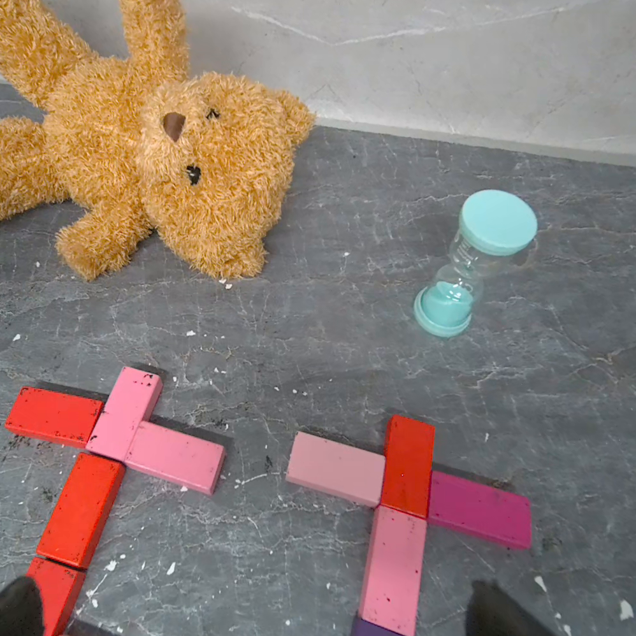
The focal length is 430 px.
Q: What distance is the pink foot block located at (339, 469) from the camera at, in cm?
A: Approximately 27.5 cm.
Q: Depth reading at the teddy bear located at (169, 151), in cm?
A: Approximately 29.4 cm.
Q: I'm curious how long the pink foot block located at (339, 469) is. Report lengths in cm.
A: Approximately 6.0 cm.
